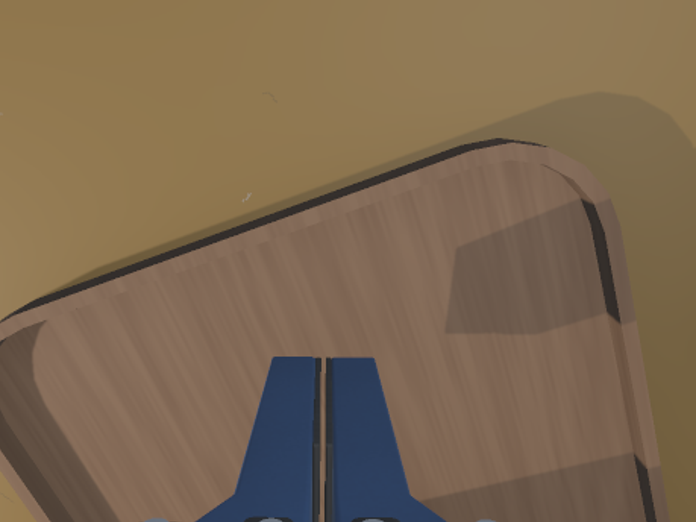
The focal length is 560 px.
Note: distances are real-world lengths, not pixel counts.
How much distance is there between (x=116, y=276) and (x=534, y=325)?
0.105 m

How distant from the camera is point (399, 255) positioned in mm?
138

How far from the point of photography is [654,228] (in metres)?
0.142

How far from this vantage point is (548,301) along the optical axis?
143 millimetres

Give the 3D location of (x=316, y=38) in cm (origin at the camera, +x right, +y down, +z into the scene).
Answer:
(-0.7, -4.8, 12.5)

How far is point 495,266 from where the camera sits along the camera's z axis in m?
0.140

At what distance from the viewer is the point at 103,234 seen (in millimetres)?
136

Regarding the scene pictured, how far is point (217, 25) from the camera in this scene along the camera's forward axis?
0.405 feet

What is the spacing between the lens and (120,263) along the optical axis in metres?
0.138

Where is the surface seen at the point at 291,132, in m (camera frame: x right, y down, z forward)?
(-0.013, -0.029, 0.131)

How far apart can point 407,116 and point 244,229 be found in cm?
4.5

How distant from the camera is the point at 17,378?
0.471 ft

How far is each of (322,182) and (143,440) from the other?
0.285 feet

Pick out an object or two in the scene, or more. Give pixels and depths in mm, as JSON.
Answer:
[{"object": "tray", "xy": [461, 364], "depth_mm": 148}]
